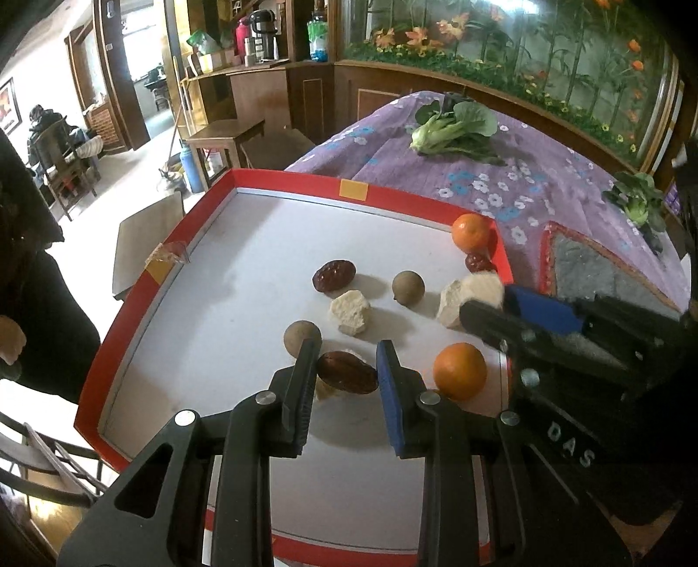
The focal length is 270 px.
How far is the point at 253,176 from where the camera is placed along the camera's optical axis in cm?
23.7

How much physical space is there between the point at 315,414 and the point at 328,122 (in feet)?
5.147

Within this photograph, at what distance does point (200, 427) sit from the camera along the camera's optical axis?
6.3cm

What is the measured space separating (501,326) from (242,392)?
0.142 m

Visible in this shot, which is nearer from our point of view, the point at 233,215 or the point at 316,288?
the point at 316,288

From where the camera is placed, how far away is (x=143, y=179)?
174.7cm

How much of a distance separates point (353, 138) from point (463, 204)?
0.178m

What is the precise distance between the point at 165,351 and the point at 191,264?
76 millimetres

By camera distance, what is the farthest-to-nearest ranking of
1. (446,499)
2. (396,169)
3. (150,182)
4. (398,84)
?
(150,182) → (398,84) → (396,169) → (446,499)

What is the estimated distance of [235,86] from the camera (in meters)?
1.148

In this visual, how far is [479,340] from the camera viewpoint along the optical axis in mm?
168

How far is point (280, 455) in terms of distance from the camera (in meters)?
0.065

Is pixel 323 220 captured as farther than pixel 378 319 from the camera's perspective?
Yes

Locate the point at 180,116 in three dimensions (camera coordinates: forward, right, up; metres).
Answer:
(1.430, -1.232, 1.260)

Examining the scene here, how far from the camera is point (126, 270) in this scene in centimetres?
55.7

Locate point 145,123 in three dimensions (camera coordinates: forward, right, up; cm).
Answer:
(242.5, -278.7, 224.5)

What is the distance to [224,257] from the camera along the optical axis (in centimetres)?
19.8

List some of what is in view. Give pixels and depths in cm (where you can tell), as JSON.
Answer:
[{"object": "red-edged grey mat", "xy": [611, 271]}, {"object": "pale chunk", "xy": [473, 290], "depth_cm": 13.9}, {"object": "red-rimmed white tray", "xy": [301, 179], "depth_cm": 23.3}, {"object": "red date", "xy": [347, 373], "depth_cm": 11.0}, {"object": "purple flowered cloth", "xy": [524, 183], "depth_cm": 31.6}]
